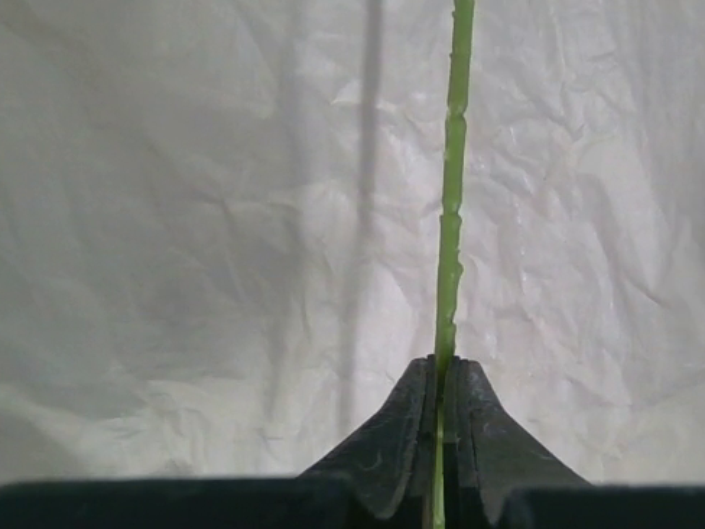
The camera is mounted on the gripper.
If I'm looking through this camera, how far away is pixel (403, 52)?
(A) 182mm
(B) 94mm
(A)
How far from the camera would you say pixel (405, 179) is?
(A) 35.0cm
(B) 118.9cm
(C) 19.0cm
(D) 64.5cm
(C)
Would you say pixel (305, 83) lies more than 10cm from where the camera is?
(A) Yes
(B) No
(A)
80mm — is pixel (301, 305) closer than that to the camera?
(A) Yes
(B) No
(B)
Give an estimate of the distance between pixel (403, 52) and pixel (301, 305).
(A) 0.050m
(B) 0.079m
(B)
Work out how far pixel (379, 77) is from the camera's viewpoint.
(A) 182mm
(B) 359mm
(A)
